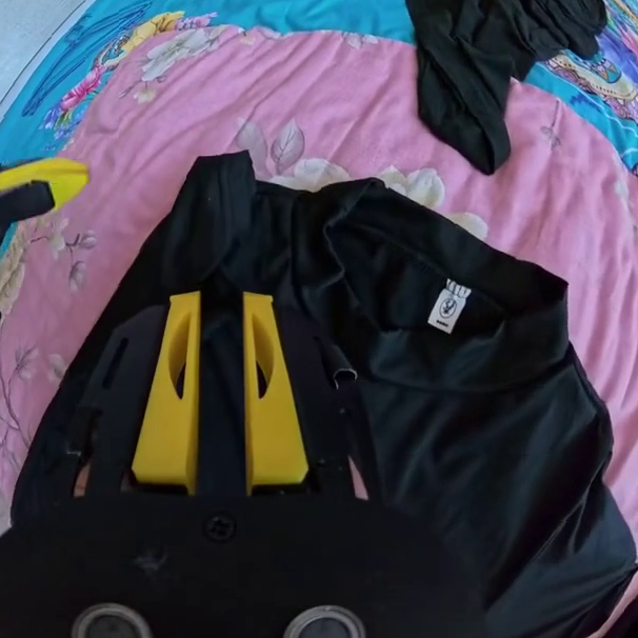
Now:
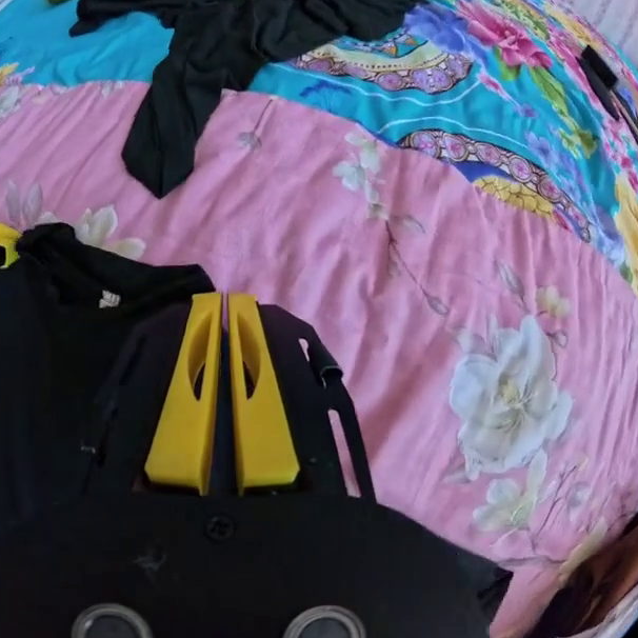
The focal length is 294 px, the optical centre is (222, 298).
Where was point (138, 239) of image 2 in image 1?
[478, 217]
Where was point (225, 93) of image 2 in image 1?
[513, 80]
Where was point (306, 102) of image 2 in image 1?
[577, 111]
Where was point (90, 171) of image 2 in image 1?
[380, 123]
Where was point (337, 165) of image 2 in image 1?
[615, 183]
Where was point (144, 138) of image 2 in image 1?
[443, 103]
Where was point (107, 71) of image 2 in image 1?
[340, 23]
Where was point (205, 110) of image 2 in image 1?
[502, 92]
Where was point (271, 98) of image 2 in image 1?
[555, 99]
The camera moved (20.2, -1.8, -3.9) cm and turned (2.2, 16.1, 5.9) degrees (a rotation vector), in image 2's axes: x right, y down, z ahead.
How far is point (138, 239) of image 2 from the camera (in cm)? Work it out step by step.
Same point in image 1: (478, 217)
Lens distortion: too large to triangulate
Depth ≈ 25.0 cm
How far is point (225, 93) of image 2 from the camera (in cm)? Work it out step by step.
Same point in image 1: (513, 80)
Lens distortion: too large to triangulate
Depth ≈ 26.2 cm
